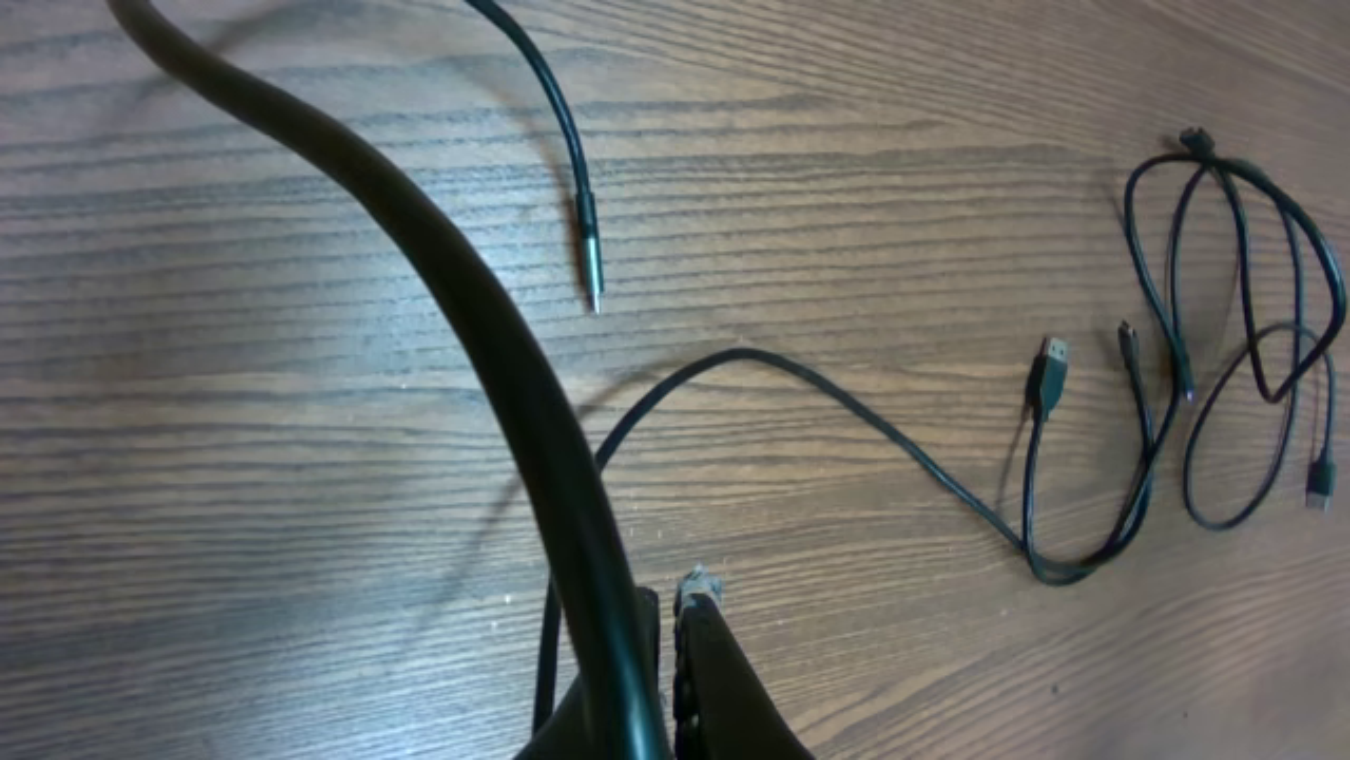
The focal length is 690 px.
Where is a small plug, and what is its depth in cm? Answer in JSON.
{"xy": [1047, 376], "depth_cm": 37.9}
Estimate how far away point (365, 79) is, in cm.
21.7
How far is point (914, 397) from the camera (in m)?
0.34
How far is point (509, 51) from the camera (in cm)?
23.6
